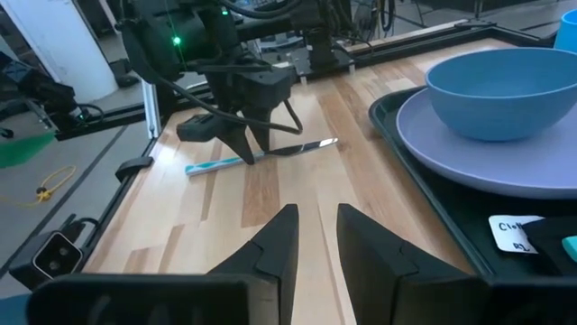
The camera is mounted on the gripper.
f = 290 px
### After turning this image 90 degrees to the left, is the bowl at x=503, y=90 in the top or bottom half?
Top

### If this photo were flipped vertically, which side would the white tag at x=511, y=240 be on, left or right?
Right

